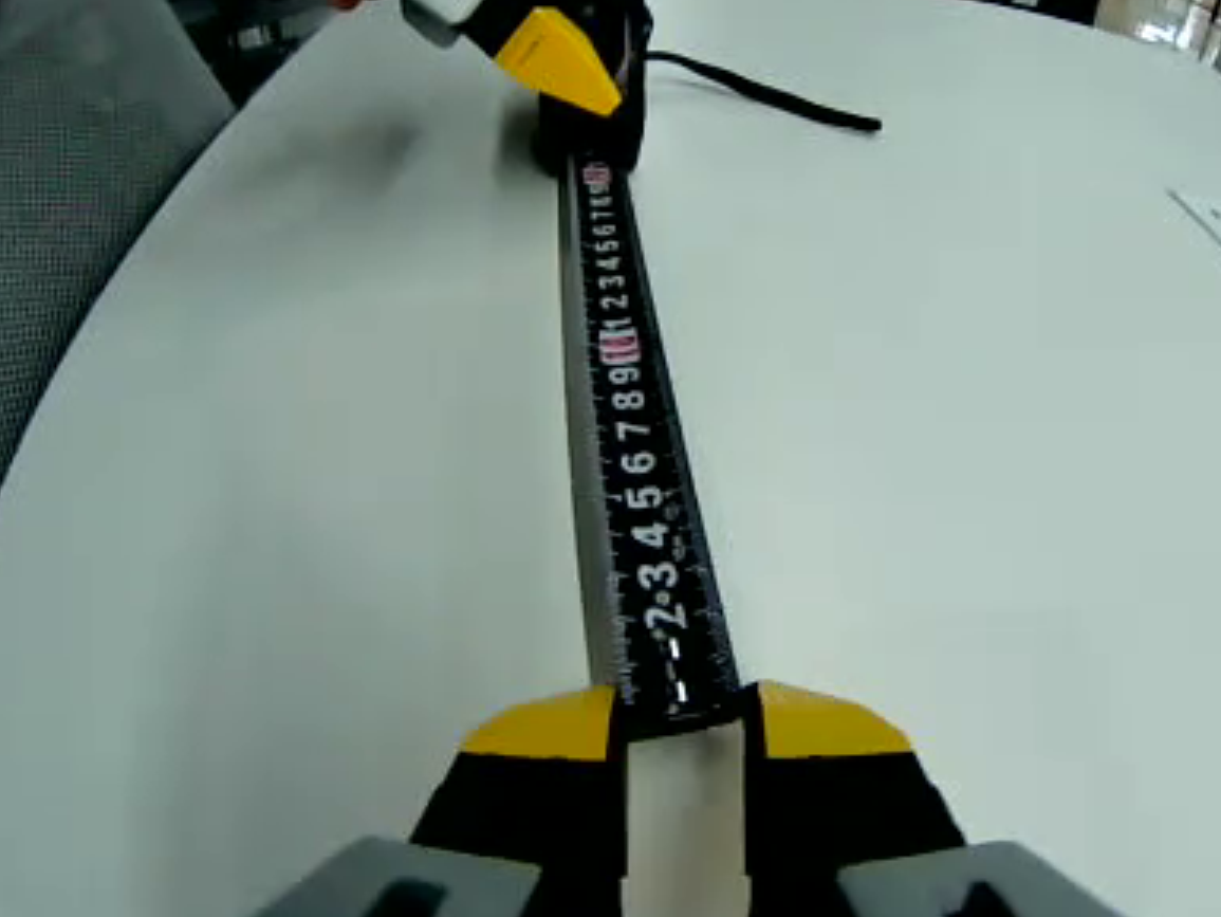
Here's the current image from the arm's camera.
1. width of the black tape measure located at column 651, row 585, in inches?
1.0 inches
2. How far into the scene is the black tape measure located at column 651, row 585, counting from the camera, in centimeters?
13.3 centimeters
